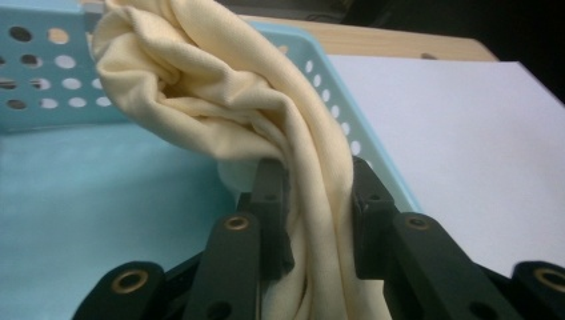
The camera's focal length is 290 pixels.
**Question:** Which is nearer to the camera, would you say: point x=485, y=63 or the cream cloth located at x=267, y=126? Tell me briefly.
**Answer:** The cream cloth located at x=267, y=126 is closest.

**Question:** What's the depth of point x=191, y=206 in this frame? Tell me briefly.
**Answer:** 19.7 cm, roughly.

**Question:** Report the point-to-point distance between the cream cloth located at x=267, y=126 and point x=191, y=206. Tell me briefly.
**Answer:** I get 12.5 cm.

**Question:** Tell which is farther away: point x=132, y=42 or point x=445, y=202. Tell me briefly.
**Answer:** Point x=445, y=202 lies farther out.

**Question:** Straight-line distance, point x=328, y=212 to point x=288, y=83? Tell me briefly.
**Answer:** Just about 4.1 cm.

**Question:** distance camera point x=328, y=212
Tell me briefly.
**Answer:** I'd estimate 8.5 cm.

